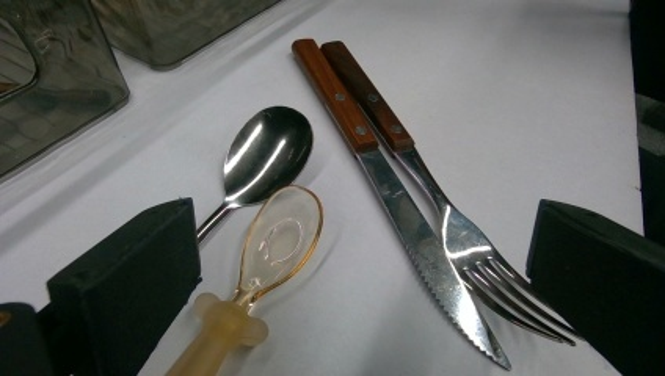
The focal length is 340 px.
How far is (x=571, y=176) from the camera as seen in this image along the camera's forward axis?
184mm

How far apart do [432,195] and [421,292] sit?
4.7 cm

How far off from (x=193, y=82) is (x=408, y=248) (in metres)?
0.15

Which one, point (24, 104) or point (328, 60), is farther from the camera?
point (328, 60)

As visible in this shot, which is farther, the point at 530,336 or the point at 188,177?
the point at 188,177

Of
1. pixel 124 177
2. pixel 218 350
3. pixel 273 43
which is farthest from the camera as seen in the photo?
pixel 273 43

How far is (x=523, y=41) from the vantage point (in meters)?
0.27

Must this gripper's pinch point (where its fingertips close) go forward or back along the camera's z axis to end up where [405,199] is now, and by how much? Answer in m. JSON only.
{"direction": "forward", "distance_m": 0.043}

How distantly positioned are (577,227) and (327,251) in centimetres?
9.2

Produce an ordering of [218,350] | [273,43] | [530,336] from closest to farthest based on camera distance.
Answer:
[218,350] → [530,336] → [273,43]

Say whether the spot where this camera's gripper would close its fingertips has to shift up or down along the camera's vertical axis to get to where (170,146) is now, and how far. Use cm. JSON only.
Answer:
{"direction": "up", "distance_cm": 2.8}

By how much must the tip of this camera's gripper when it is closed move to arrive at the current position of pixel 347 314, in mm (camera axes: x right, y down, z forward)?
(-4, 40, 14)

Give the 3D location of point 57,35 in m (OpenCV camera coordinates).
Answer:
(-0.114, -0.063, 0.139)

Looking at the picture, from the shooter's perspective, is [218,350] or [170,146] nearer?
[218,350]

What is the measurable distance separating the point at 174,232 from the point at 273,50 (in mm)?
188

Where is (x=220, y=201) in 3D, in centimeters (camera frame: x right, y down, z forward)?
(-5.0, 0.6, 15.2)

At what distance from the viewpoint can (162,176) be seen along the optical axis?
0.516 feet

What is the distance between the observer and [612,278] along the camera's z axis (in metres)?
0.06

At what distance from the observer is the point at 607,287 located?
0.212ft

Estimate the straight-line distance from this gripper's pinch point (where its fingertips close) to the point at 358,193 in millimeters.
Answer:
49

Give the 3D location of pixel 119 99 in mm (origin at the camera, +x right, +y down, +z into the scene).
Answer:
(-112, -47, 178)

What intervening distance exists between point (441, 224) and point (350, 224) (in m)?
0.04

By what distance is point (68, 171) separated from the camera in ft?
0.50

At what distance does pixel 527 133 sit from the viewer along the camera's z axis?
202mm

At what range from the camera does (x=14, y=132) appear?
5.56 inches

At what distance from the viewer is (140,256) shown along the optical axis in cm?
6.0

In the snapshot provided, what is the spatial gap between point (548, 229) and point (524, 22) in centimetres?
29.0
